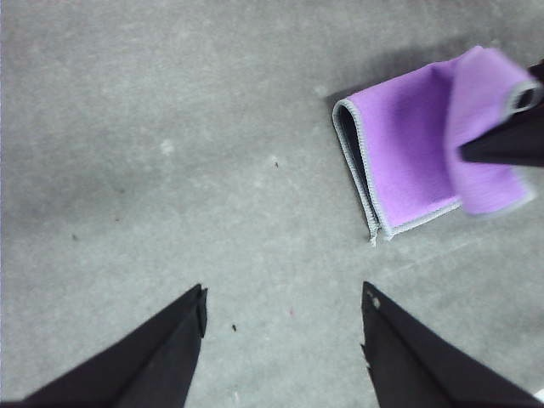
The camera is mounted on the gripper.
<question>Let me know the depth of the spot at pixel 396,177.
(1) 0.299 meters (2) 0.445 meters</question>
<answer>1</answer>
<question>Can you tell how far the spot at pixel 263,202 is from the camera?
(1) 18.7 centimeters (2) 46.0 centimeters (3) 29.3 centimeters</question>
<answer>3</answer>
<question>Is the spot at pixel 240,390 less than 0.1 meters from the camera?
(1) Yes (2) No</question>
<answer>2</answer>
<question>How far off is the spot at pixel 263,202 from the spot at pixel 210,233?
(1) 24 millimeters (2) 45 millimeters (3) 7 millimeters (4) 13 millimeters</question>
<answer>2</answer>
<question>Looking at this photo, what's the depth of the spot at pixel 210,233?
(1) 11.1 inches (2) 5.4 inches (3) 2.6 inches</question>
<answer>1</answer>
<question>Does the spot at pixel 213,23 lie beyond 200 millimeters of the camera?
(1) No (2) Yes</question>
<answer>2</answer>
